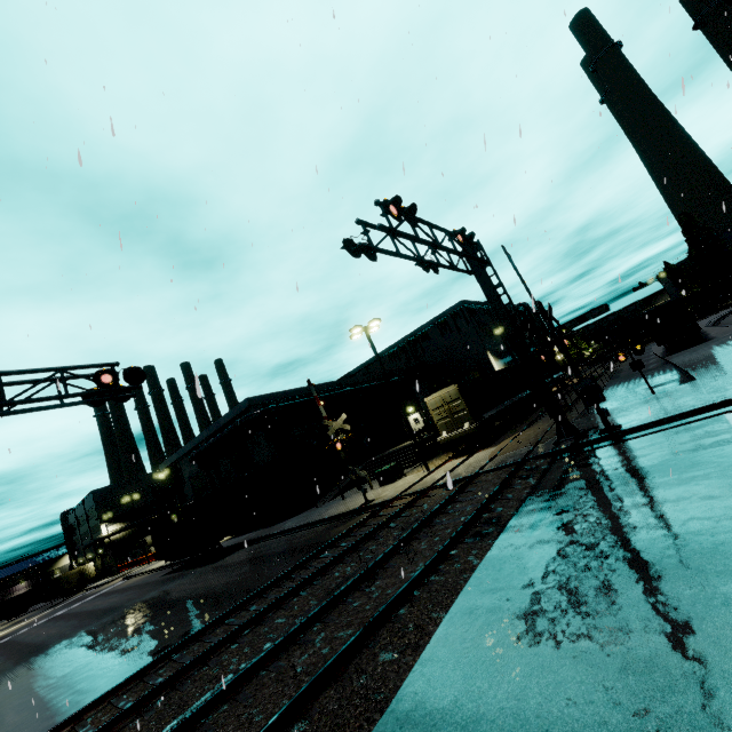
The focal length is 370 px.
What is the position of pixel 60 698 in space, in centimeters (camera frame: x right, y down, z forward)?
(-899, 977, 1076)

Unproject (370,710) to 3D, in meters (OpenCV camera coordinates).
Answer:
(0.05, 4.45, 4.72)

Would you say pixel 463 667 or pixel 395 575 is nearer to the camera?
pixel 463 667

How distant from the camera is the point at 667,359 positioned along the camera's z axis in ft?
83.1

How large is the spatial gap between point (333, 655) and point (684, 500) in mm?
6775

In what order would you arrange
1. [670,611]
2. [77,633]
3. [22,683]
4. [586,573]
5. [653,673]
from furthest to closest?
[77,633], [22,683], [586,573], [670,611], [653,673]

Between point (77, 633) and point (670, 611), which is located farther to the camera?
point (77, 633)

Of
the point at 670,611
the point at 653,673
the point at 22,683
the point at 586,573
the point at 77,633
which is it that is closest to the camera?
the point at 653,673

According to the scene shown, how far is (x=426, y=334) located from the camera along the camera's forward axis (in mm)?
55156

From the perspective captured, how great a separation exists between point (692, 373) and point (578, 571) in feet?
51.7

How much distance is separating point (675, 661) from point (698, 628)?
545 millimetres

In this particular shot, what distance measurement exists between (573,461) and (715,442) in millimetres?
3921

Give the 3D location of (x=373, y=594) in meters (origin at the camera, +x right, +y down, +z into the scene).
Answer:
(0.17, 5.08, 8.15)

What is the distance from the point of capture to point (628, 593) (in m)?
4.85

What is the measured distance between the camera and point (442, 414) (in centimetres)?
2328

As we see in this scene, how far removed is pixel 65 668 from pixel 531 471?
745 inches

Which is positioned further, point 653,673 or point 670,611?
point 670,611

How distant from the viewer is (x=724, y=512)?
5676 millimetres

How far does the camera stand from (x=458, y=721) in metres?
4.03

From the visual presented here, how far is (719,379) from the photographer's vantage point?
13.2m

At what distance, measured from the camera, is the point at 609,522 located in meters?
6.96

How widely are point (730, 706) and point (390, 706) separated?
3527 millimetres

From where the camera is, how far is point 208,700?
6.07 meters
